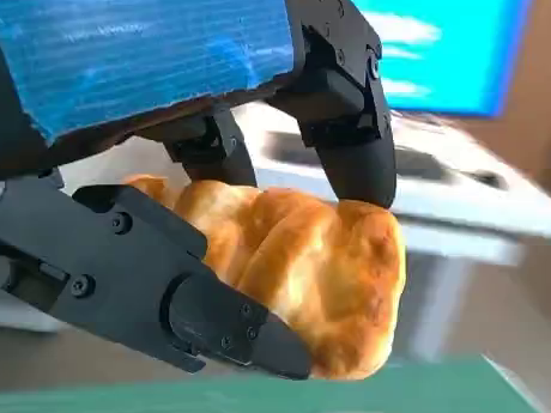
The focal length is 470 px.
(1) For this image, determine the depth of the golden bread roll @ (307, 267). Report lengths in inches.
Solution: 5.3
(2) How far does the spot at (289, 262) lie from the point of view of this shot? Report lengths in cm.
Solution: 13.0
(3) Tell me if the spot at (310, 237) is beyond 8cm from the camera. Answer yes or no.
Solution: Yes
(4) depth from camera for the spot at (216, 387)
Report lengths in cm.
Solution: 43.3
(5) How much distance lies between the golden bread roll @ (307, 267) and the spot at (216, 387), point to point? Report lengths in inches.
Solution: 13.4
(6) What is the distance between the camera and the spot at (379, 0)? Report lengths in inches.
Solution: 34.7
